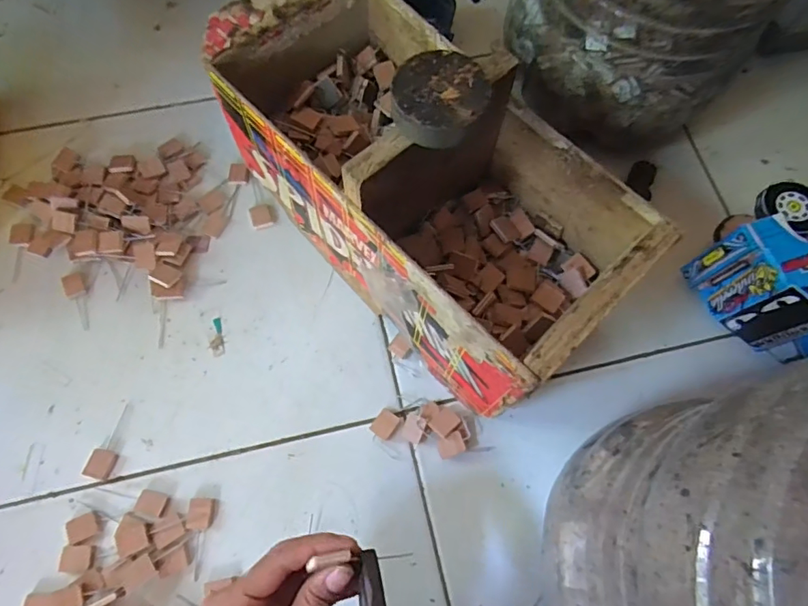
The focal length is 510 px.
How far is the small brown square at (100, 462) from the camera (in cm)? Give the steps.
Edge pixels: (108, 449), (93, 479)
Real size ≈ 2.9 cm
Size in the image = √((108 - 93)² + (479 - 449)²) = 34 px
Distance from the camera = focal length × real size / size in the image = 510 × 2.9 / 34 = 43.5 cm
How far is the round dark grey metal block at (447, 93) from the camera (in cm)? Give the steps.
Edge pixels: (391, 96), (491, 96)
Real size ≈ 6.4 cm
Size in the image = 491 - 391 = 100 px
Distance from the camera = focal length × real size / size in the image = 510 × 6.4 / 100 = 32.6 cm
